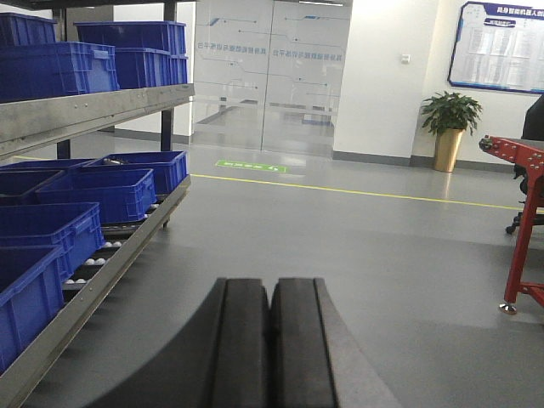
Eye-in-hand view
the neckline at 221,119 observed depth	No neckline visible
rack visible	Yes
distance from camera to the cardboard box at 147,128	Not in the image
